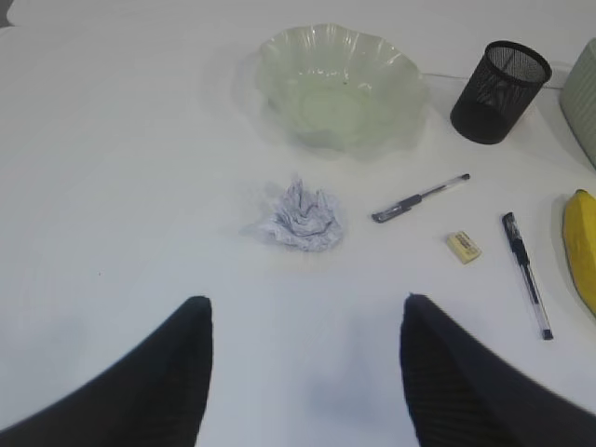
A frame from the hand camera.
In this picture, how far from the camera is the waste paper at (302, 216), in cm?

I'd say 46.1 cm.

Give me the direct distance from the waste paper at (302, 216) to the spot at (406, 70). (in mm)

That's roughly 255 mm.

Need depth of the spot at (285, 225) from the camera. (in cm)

Maybe 45.1 cm.

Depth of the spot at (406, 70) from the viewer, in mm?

Roughly 581 mm from the viewpoint.

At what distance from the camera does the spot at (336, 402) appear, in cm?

38.3 cm.

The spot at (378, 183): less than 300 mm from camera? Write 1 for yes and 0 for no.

0

